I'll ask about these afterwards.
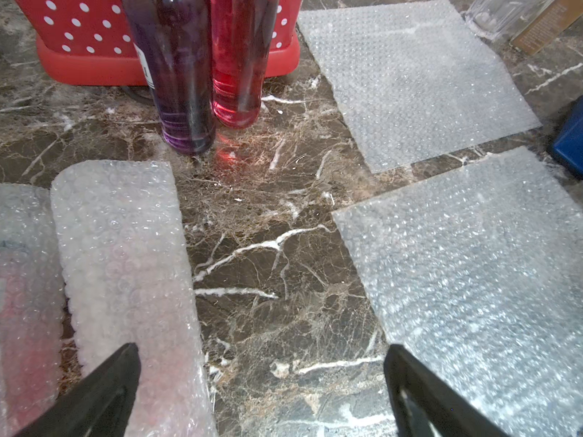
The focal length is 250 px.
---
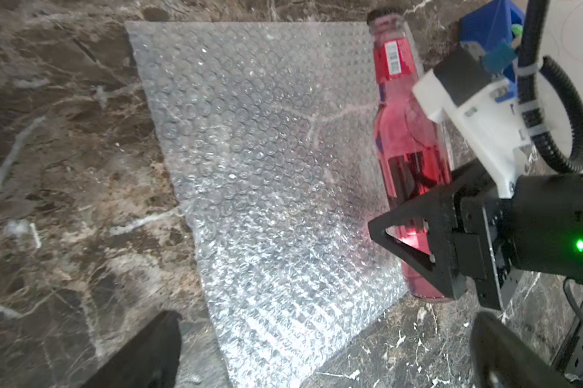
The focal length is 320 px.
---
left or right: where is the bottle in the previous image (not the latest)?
left

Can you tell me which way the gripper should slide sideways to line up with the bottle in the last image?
right

